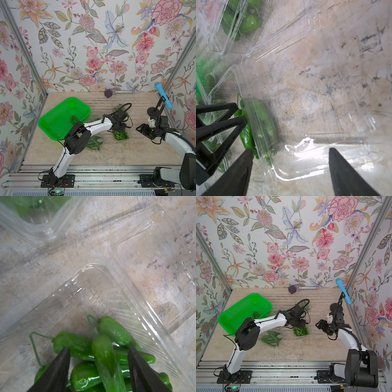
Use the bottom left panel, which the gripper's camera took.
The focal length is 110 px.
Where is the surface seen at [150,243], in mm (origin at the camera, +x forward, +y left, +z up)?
(152, -74, 67)

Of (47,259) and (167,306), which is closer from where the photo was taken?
(47,259)

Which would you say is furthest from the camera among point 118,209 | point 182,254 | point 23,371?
point 182,254

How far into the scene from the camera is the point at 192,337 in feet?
0.558

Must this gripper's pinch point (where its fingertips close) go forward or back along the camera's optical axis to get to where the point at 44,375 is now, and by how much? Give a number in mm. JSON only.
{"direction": "back", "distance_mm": 30}

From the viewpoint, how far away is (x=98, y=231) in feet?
0.443

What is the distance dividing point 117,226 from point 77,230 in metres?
0.052

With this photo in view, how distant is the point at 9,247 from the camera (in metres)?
0.115

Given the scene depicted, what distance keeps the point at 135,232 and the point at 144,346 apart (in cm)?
14.6

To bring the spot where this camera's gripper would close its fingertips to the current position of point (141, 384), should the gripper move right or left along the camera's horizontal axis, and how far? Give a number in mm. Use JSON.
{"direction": "right", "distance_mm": 26}

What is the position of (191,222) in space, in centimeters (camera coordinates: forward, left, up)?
(16.9, -14.9, 10.6)

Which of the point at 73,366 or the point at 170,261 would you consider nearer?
the point at 73,366

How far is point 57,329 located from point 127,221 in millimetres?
156

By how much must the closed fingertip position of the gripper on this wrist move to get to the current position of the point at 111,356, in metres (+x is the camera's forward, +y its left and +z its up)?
(0.000, -0.011, -0.003)

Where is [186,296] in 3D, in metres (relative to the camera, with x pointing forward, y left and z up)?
(0.167, -0.136, -0.003)

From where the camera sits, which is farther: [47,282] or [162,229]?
[162,229]

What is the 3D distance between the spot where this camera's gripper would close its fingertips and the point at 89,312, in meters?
0.048

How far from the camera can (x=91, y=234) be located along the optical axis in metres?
0.133

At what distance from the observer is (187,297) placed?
0.167 m

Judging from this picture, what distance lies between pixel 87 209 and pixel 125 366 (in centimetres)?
16.9

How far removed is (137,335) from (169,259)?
11.3 cm

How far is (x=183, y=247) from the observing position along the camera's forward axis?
0.165 m

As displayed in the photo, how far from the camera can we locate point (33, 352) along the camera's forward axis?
0.121 m

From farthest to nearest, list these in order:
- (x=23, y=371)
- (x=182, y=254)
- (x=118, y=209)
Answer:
(x=182, y=254) > (x=118, y=209) > (x=23, y=371)

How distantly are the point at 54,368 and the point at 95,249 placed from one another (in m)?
0.118

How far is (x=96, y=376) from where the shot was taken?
106mm

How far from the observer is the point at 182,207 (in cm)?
16.5
